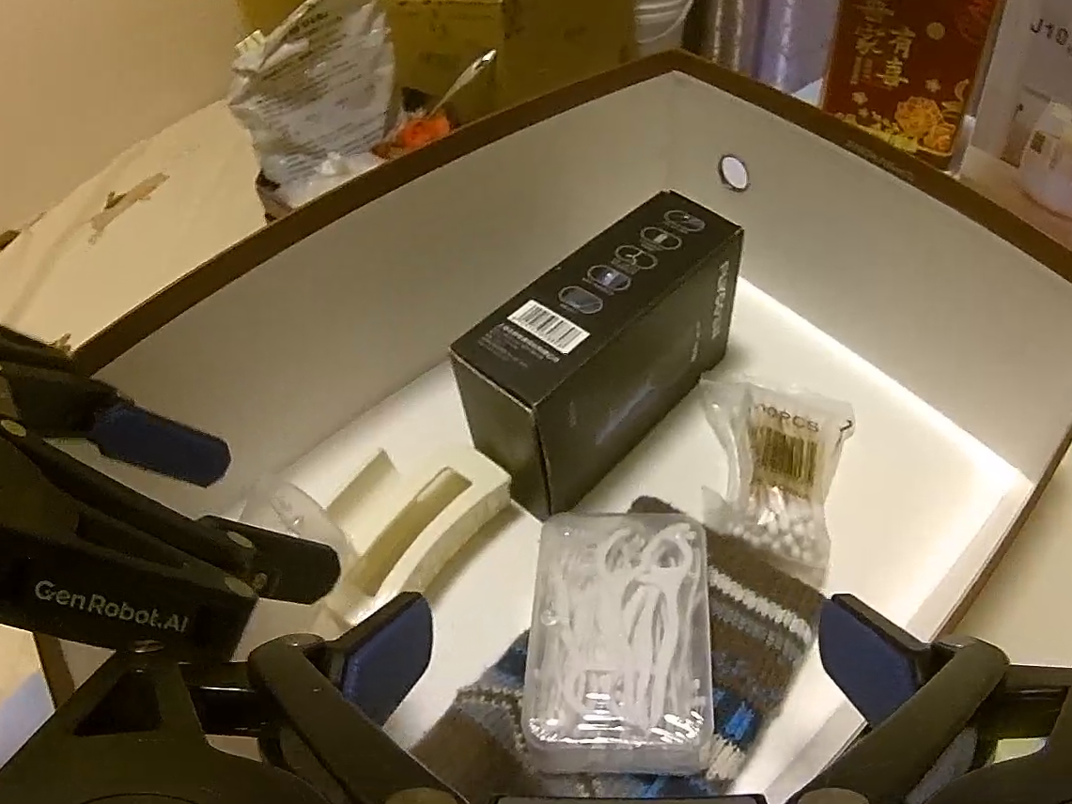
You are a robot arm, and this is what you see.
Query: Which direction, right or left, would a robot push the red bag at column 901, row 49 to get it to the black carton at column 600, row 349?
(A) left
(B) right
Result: (A)
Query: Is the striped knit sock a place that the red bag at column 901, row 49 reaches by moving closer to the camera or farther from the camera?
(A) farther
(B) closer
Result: (B)
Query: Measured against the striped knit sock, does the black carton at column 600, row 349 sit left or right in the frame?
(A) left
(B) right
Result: (A)
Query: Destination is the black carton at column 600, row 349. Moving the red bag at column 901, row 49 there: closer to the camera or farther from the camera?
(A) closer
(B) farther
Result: (A)
